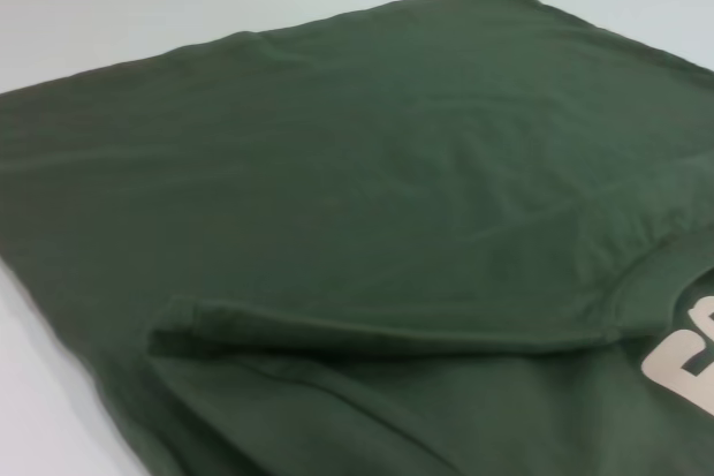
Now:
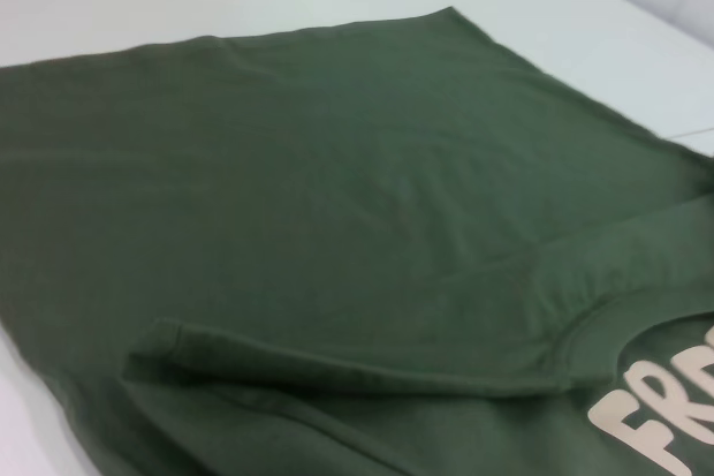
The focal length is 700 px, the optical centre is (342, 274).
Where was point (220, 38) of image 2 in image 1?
[255, 33]
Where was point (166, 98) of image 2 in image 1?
[202, 95]
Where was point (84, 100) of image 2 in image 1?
[122, 106]
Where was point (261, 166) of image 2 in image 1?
[300, 151]
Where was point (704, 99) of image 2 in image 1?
out of view
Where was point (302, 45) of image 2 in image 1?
[338, 29]
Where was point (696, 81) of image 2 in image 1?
out of view
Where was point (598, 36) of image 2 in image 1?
out of view
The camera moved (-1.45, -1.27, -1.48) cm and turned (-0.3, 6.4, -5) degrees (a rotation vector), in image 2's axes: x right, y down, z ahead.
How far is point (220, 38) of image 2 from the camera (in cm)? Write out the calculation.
Match in image 1: (255, 33)
Lens distortion: small
Without the rotation = (255, 33) rotated by (0.3, -6.4, 5) degrees = (196, 14)
Shift in x = 196 - 220 = -24 px
Pixels from centre = 196 - 342 = -146 px
Depth = (focal length * move right - pixels from centre * move ahead) / shift = (700 * (-1.45) - (-146) * (-1.48)) / (-24) = (-1015 - 216.08) / (-24) = -1231.08 / (-24) = 51.3 cm
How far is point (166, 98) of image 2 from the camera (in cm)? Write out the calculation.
Match in image 1: (202, 95)
Lens distortion: small
Without the rotation = (202, 95) rotated by (0.3, -6.4, 5) degrees = (135, 71)
Shift in x = 135 - 166 = -31 px
Pixels from centre = 135 - 342 = -207 px
Depth = (focal length * move right - pixels from centre * move ahead) / shift = (700 * (-1.45) - (-207) * (-1.48)) / (-31) = (-1015 - 306.36) / (-31) = -1321.36 / (-31) = 42.6 cm
